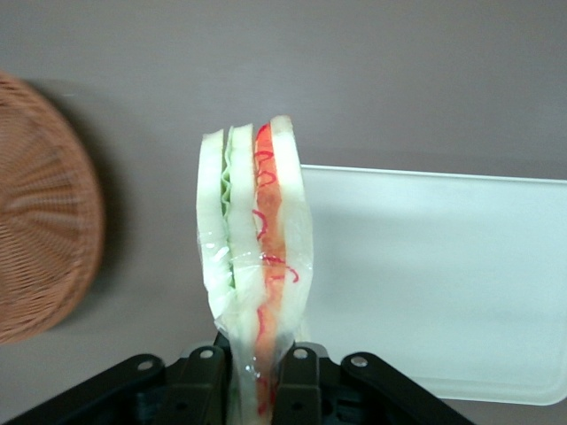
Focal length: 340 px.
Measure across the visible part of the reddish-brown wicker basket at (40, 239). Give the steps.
Physical size ≈ 22.3 cm
Edges: (52, 106), (52, 326)
Size in the image = 326 - 106 = 220 px
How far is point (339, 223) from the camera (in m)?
0.380
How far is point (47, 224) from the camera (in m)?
0.380
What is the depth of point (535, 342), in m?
0.396
